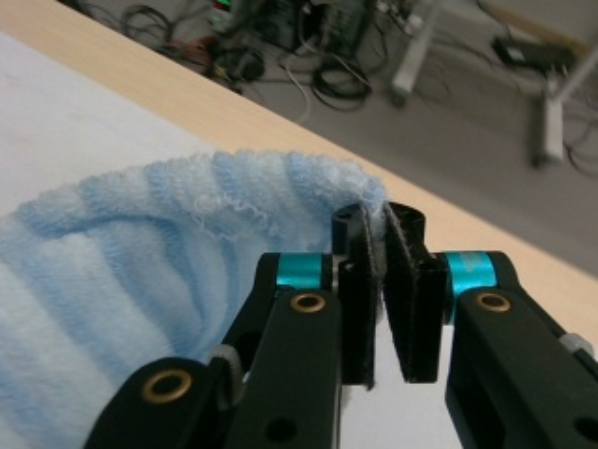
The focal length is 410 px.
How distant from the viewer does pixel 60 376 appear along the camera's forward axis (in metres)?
0.15

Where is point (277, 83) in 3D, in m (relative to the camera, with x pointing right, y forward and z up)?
(-0.072, 1.419, 0.490)

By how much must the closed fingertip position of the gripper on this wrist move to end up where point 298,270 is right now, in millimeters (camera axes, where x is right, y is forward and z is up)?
(-18, -29, -3)

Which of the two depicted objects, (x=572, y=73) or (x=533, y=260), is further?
(x=572, y=73)

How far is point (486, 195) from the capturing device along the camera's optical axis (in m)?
1.26

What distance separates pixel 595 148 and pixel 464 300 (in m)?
1.89

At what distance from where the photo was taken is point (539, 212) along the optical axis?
4.144ft

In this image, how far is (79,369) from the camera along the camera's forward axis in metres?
0.15

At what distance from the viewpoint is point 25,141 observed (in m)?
0.25

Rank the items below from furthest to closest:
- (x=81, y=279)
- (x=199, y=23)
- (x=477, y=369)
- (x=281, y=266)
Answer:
(x=199, y=23)
(x=81, y=279)
(x=281, y=266)
(x=477, y=369)

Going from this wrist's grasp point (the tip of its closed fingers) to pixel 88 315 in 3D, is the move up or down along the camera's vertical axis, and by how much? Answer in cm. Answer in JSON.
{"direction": "down", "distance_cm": 2.8}

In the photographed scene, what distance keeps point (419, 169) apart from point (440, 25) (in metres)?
1.03

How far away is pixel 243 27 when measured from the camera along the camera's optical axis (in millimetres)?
1508

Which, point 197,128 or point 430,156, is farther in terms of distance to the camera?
point 430,156

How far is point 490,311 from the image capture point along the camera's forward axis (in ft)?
0.21

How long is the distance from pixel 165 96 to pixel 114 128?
0.160 ft

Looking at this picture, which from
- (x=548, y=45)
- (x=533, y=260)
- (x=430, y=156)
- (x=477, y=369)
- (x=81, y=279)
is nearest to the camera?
(x=477, y=369)

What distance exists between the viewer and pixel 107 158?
0.25 m

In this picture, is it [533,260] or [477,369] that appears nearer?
[477,369]

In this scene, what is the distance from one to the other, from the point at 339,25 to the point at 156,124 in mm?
1365

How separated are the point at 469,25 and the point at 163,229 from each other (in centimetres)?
224.4

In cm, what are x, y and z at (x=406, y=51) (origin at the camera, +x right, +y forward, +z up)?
(46.3, 170.7, 74.4)

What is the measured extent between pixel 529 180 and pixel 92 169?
4.706 feet

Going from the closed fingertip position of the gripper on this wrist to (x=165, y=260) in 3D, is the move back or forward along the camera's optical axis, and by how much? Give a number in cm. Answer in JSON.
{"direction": "forward", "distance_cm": 5.6}

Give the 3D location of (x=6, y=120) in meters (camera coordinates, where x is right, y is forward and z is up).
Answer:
(-0.175, 0.258, 0.063)

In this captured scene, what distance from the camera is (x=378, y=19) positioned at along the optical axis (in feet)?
5.95

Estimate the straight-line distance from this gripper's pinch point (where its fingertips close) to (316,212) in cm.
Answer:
3.6
